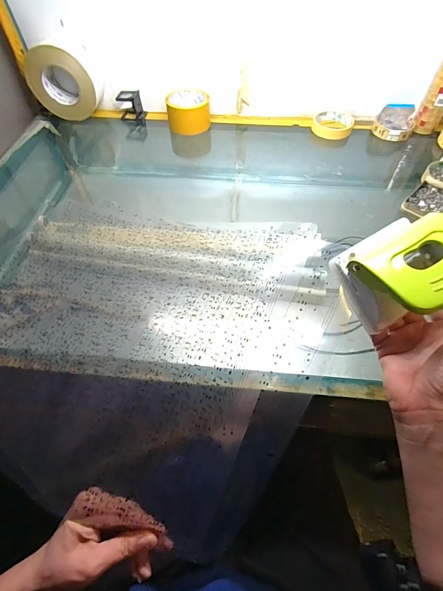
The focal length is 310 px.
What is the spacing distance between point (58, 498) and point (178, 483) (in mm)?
124

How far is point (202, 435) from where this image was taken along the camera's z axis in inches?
10.86

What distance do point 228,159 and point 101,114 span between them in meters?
0.33

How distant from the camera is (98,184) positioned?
0.92m

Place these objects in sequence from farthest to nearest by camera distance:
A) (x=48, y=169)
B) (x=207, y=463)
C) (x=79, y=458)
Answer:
(x=48, y=169) → (x=79, y=458) → (x=207, y=463)

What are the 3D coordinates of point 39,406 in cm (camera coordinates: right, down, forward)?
(-20.8, 12.6, 35.3)

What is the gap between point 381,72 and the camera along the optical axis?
0.71 meters

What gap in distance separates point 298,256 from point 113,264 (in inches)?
10.77

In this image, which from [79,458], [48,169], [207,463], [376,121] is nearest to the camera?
[207,463]

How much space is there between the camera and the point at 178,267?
38.3cm

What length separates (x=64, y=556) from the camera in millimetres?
275

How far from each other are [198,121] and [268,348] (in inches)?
23.89

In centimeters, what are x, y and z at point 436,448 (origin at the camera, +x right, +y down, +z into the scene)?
(16.7, 11.8, 24.0)

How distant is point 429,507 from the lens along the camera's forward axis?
0.25 m

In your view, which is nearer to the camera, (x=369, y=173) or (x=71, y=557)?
(x=71, y=557)

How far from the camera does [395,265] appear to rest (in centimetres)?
25.0

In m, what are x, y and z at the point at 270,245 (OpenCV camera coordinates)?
(0.051, -0.053, 0.325)

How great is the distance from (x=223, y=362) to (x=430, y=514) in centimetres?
20.3

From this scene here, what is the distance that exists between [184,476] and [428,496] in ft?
0.66

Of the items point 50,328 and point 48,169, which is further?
point 48,169

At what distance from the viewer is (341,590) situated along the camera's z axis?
0.39 meters

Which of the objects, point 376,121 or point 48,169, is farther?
point 48,169

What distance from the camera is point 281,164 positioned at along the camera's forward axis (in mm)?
845
